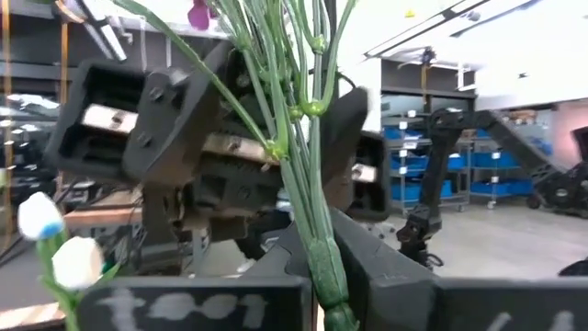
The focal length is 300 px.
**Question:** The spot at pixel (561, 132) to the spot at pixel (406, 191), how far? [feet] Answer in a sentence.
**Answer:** The actual distance between the spot at pixel (561, 132) and the spot at pixel (406, 191) is close to 8.2 ft.

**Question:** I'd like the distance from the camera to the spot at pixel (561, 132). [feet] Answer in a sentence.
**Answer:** Along the camera's viewing axis, the spot at pixel (561, 132) is 14.9 ft out.

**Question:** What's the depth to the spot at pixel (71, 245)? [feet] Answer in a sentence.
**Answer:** From the lens, the spot at pixel (71, 245) is about 0.9 ft away.

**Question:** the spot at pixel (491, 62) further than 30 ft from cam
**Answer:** No.

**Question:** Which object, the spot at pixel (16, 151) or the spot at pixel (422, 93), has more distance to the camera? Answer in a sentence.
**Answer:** Seen from the camera, of the spot at pixel (16, 151) and the spot at pixel (422, 93) the further one is the spot at pixel (422, 93).

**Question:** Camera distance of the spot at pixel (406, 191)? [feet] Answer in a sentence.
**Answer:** The range from the camera to the spot at pixel (406, 191) is 16.1 ft.

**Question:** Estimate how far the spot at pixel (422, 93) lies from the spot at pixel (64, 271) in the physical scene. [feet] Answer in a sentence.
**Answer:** Between the spot at pixel (64, 271) and the spot at pixel (422, 93), the distance is 19.4 ft.

